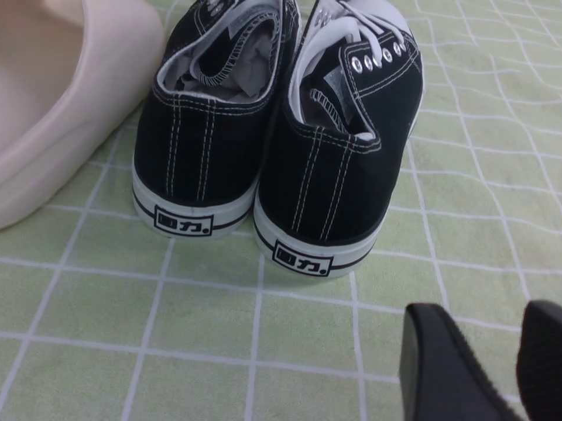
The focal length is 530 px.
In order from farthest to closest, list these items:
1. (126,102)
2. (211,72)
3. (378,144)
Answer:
(126,102)
(211,72)
(378,144)

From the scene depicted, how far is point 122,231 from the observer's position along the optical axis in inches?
11.12

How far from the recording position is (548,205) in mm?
364

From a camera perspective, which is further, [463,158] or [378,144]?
[463,158]

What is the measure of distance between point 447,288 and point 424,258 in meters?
0.023

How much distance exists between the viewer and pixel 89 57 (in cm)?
29.7

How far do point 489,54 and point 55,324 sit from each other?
1.574 feet

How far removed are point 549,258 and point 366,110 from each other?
0.563ft

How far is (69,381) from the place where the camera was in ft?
0.716

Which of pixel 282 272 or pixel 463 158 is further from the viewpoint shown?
pixel 463 158

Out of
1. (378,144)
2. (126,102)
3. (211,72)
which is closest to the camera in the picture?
(378,144)

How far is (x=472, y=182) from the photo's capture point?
37.1 cm

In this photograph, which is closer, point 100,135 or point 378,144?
point 378,144

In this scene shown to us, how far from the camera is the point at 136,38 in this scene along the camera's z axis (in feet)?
1.150

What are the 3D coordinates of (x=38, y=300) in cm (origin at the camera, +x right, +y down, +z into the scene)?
(-11.2, 4.2, 24.4)

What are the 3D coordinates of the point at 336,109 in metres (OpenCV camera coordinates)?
(0.025, -0.045, 0.238)

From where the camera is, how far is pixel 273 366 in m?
0.239

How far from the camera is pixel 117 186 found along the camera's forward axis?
0.307 metres

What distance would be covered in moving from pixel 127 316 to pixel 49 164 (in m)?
0.094

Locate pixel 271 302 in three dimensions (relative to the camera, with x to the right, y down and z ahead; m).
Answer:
(-0.005, 0.046, 0.265)

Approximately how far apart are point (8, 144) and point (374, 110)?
19.6cm

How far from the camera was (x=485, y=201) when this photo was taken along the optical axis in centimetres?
35.7

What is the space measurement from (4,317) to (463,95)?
39.0 cm
